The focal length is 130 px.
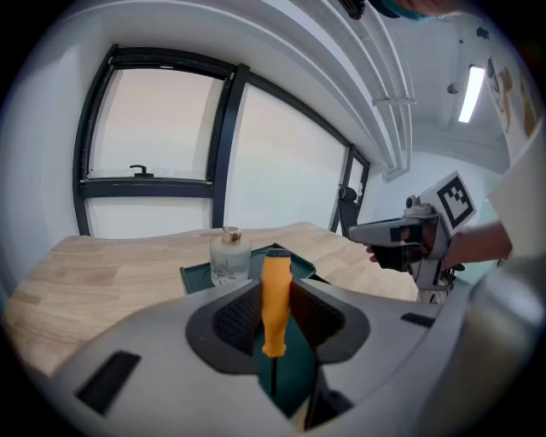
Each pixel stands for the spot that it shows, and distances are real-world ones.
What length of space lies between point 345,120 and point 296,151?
634 millimetres

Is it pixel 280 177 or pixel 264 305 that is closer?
pixel 264 305

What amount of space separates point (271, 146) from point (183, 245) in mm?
901

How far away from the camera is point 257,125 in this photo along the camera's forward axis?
0.81 m

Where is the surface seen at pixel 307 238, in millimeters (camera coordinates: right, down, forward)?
(167, 103, 620)

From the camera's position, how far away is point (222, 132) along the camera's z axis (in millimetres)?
625

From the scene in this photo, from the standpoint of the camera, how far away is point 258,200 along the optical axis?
101.3 centimetres

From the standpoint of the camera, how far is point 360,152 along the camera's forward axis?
5.634 ft

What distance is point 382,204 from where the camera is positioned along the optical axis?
2190mm

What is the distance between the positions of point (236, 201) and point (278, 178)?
0.41m

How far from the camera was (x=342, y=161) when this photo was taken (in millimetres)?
1579

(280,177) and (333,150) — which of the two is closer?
(280,177)

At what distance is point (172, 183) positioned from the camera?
1.960ft

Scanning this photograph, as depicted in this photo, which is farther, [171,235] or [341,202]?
[341,202]

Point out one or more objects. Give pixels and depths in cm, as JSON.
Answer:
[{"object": "screwdriver", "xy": [275, 297], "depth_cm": 10.1}]

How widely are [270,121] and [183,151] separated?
2.133ft

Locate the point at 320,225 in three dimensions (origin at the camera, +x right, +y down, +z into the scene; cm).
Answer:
(63.1, 11.0, 168.3)

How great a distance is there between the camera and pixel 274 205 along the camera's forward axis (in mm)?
1122
